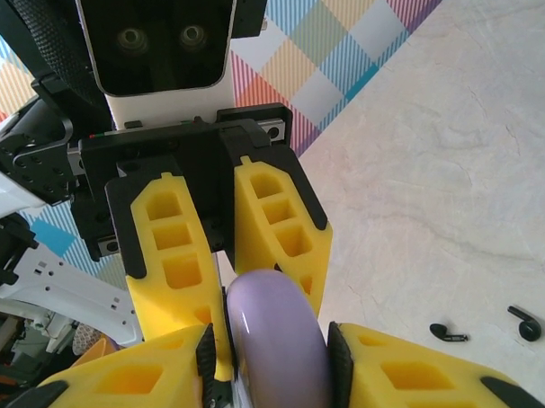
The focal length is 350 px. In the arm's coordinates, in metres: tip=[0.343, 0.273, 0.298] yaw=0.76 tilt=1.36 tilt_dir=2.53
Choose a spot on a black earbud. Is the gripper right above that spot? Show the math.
Black earbud: pixel (530, 328)
Going straight down, the gripper lands at: (270, 341)
Gap right in the image ≈ 0.029 m
Gap up in the image ≈ 0.098 m
Image right, in the arm's axes = (cos(yaw), sin(yaw)) = (cos(0.76), sin(0.76)) = (0.725, 0.689)
Image up, in the arm's axes = (-sin(yaw), cos(yaw)) = (-0.689, 0.725)
Move = gap right × image right + gap up × image up = 0.029 × (0.725, 0.689) + 0.098 × (-0.689, 0.725) = (-0.046, 0.091) m
Target = tip + move = (0.343, 0.273) + (-0.046, 0.091) = (0.297, 0.364) m
Length of the move = √((-0.046)² + 0.091²) = 0.102 m
Lined up (within 0.02 m)? 0.102 ≥ 0.02, so no
